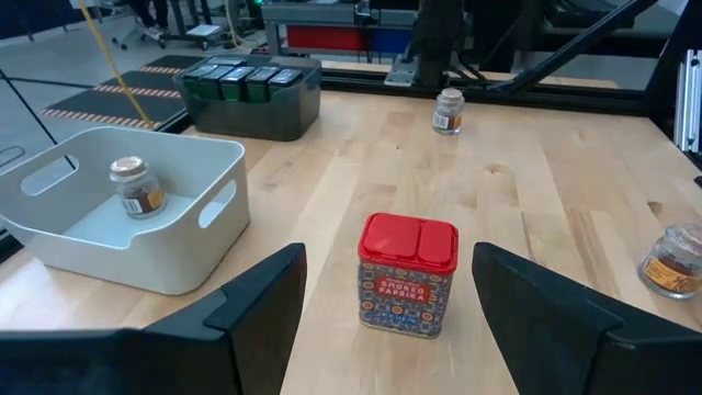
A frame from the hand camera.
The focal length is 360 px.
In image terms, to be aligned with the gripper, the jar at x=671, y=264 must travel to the left.
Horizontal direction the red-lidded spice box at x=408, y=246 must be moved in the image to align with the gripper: left.
